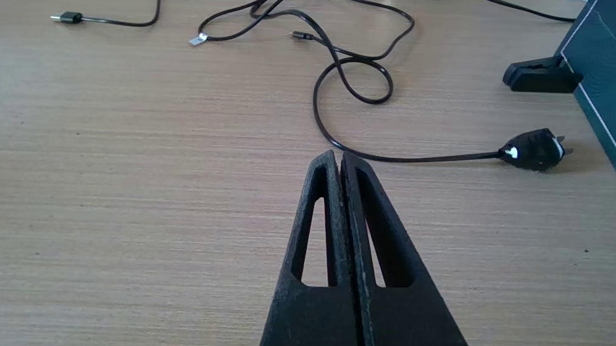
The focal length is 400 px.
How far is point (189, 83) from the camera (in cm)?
36.4
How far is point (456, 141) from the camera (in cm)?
33.0
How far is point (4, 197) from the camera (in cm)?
28.3
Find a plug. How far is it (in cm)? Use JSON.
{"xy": [535, 151], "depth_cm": 30.2}
